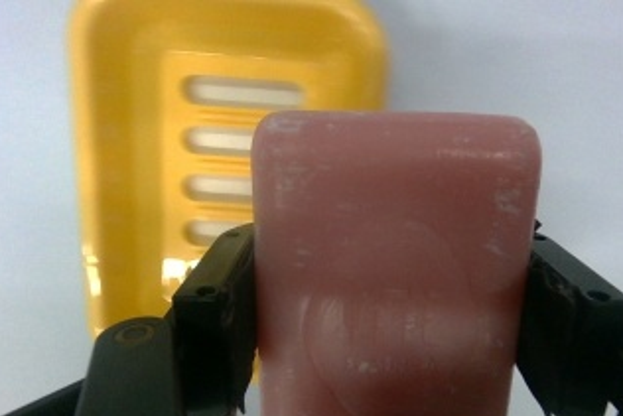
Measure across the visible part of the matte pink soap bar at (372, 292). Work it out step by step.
Physical size ≈ 4.5 cm
Edges: (259, 292), (521, 292)
Size in the image = 521 - 259 = 262 px
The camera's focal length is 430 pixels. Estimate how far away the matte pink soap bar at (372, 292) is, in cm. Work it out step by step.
Distance = focal length * physical size / size in the image = 430 * 4.5 / 262 = 7.4 cm
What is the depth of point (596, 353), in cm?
6.7
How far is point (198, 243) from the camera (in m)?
0.162
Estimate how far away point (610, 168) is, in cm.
17.4
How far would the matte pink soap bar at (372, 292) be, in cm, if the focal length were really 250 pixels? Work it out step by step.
Distance = focal length * physical size / size in the image = 250 * 4.5 / 262 = 4.3 cm
